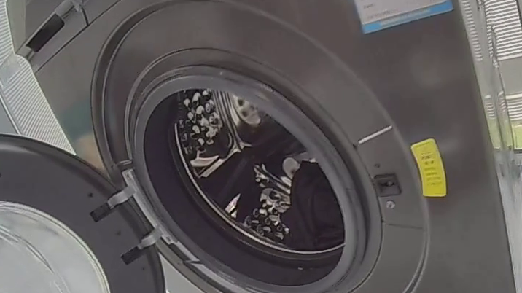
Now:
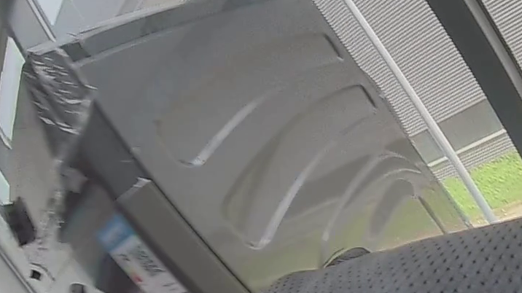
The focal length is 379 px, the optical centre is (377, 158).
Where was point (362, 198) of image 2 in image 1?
[484, 10]
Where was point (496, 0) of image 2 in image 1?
out of view
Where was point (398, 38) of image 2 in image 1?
out of view
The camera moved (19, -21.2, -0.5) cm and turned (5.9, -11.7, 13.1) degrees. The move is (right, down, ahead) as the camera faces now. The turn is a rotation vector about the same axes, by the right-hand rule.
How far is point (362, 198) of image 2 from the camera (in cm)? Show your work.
Match in image 1: (484, 10)
Lens distortion: too large to triangulate
Depth ~ 41.7 cm
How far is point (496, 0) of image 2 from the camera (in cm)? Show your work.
Match in image 1: out of view, so can't triangulate
Depth ~ 73.8 cm
